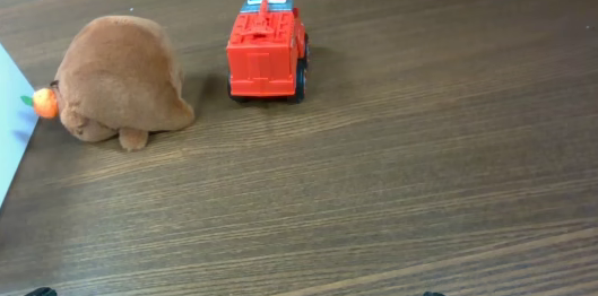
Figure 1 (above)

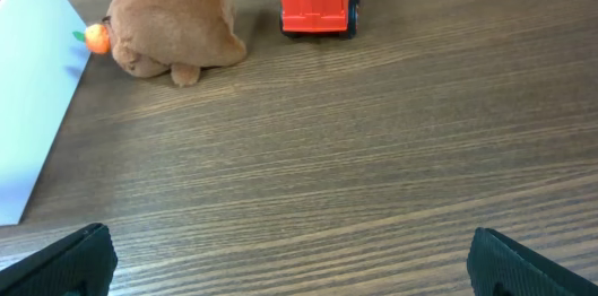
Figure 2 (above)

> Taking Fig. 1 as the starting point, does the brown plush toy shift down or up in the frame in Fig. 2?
Up
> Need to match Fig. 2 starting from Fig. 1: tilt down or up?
Down
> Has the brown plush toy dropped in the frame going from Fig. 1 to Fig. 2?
No
